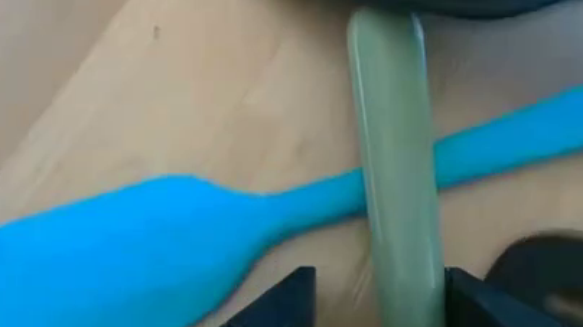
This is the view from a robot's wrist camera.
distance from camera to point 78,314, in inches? 4.5 in, roughly.
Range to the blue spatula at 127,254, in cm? Around 11.8 cm.
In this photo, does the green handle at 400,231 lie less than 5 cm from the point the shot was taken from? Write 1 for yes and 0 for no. 0
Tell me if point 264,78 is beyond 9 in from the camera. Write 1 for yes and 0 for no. 0
